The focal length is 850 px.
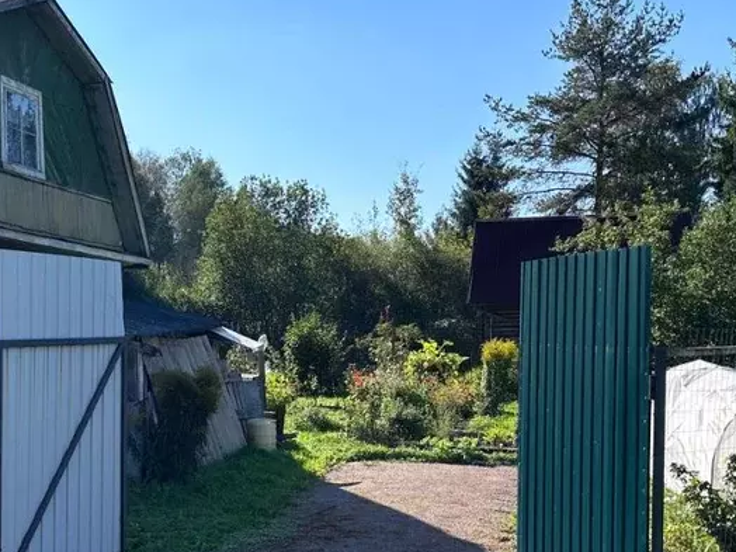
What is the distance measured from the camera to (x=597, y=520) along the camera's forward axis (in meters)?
4.88

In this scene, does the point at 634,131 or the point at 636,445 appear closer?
the point at 636,445

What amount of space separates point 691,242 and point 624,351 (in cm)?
1052

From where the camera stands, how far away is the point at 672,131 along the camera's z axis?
29232 mm

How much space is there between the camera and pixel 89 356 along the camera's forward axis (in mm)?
6064

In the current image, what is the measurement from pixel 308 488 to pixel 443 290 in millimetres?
20992

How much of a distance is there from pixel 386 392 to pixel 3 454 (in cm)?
1124

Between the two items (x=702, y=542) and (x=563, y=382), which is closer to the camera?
(x=563, y=382)

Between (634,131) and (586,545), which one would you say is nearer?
(586,545)

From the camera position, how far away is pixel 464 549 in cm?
765

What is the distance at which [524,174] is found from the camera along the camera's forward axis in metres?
30.3

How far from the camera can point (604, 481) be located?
4.82 m

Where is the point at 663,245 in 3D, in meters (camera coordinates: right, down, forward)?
(4.94, -0.49, 14.42)

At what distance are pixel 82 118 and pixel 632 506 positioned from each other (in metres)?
11.0

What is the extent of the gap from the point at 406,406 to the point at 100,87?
24.7ft

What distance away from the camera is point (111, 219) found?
13864 mm

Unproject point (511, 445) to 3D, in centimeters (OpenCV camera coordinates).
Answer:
(252, 298, 1473)

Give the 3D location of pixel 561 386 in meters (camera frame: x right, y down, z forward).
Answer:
(1.23, 0.71, 5.39)

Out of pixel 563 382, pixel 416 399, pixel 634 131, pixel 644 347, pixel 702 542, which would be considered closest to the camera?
pixel 644 347

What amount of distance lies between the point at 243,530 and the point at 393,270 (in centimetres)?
2385

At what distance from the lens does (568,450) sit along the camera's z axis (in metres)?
5.25

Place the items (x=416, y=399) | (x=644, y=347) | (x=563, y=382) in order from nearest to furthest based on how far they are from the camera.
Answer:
(x=644, y=347)
(x=563, y=382)
(x=416, y=399)

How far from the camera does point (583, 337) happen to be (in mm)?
5133
